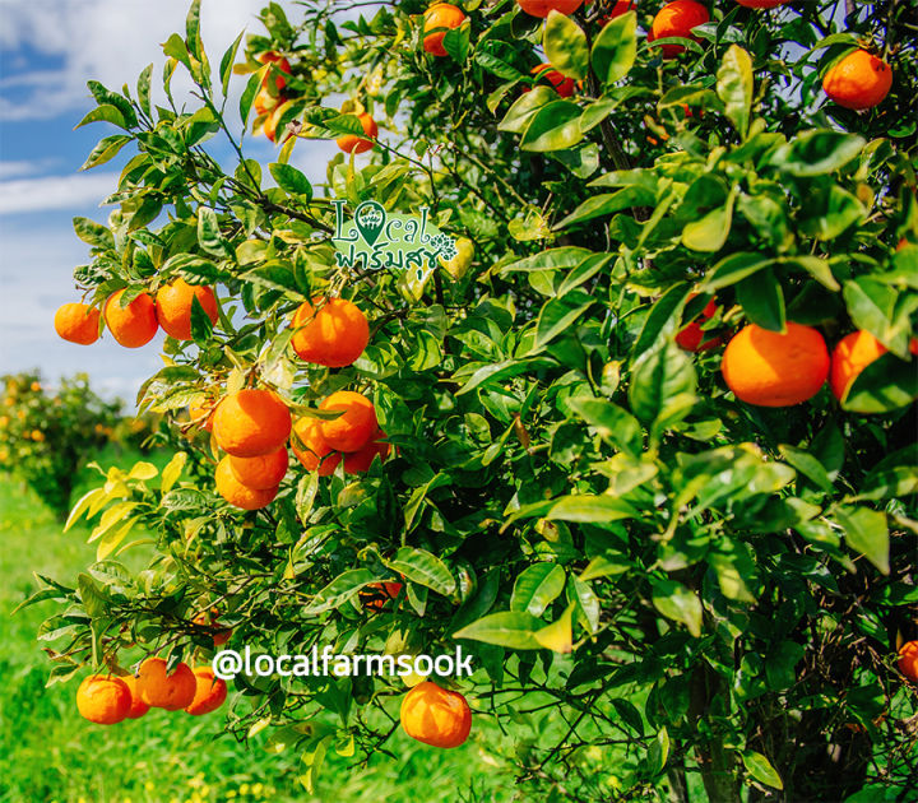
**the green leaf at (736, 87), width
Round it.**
3 centimetres.

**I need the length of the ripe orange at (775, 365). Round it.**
8 centimetres.

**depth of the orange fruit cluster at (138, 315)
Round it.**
99 centimetres.

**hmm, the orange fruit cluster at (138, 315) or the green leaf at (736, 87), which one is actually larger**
The orange fruit cluster.

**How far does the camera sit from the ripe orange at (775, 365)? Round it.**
75 centimetres.

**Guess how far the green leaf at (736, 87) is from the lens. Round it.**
80 centimetres.

